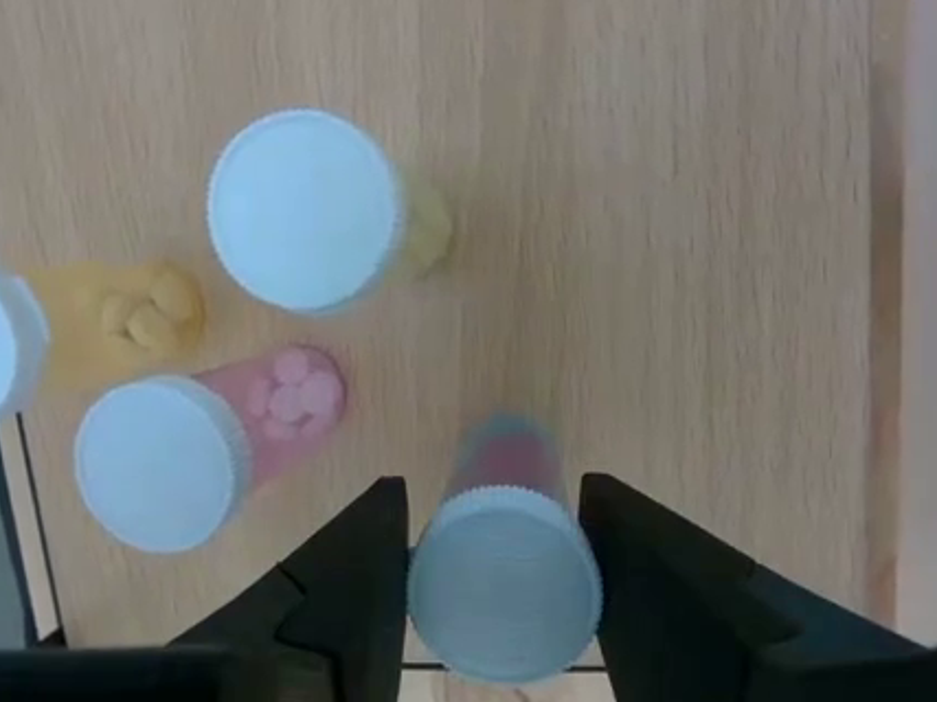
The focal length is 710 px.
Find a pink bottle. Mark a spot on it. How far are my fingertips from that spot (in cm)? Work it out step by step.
Where the fingertips would meet: at (491, 511), depth ≈ 11.0 cm
Pink bottle: at (187, 437), depth ≈ 10.2 cm
Forward = object depth − fingertip depth = 10.2 − 11.0 = -0.8 cm
Right of the fingertips ≈ -4.4 cm
Down from the fingertips ≈ -1.2 cm
Distance = √(forward² + right² + down²) = √((-0.8)² + (-4.4)² + (-1.2)²) = 4.6 cm
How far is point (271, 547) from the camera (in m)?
0.173
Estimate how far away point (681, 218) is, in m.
0.142
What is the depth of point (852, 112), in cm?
13.3
